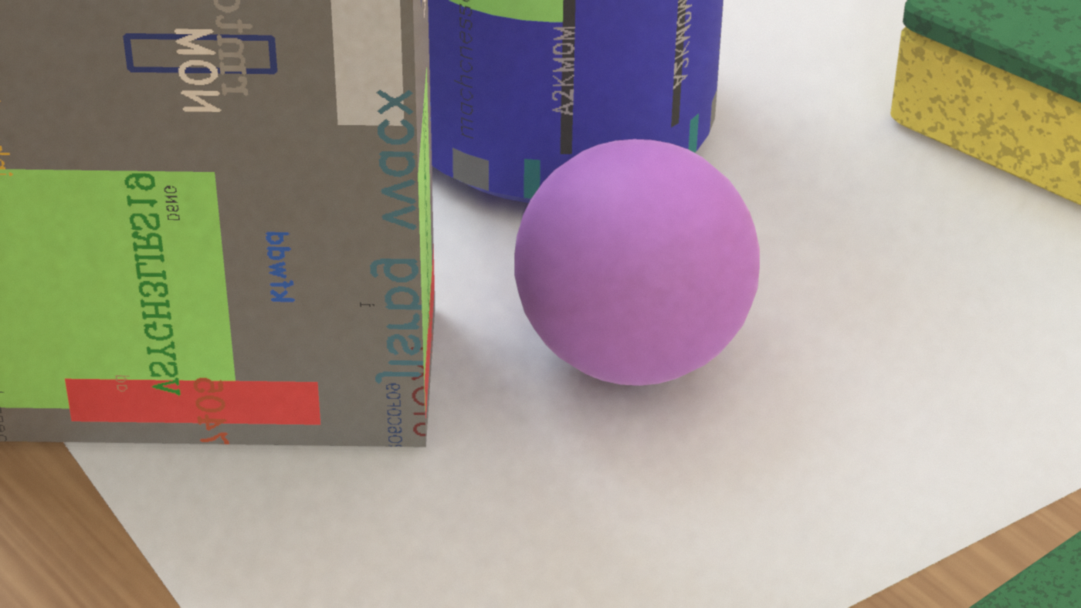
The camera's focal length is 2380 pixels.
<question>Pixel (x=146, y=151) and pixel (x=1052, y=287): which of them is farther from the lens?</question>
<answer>pixel (x=1052, y=287)</answer>
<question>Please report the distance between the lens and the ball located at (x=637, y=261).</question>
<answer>about 0.417 metres</answer>
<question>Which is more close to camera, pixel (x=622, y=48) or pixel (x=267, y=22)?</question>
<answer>pixel (x=267, y=22)</answer>
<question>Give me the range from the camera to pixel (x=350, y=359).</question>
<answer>about 0.420 metres</answer>
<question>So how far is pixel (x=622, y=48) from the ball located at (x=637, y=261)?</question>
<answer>about 0.060 metres</answer>
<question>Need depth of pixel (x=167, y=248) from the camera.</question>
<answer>about 0.404 metres</answer>
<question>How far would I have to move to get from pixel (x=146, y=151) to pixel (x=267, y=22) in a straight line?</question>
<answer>about 0.034 metres</answer>
